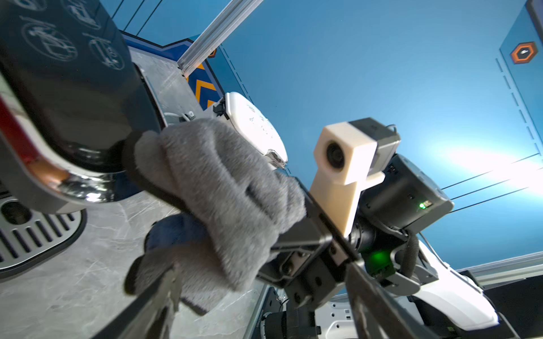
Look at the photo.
Operator: The distance from the gripper fingertips to the grey fluffy cloth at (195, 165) is what?
Robot: 6 cm
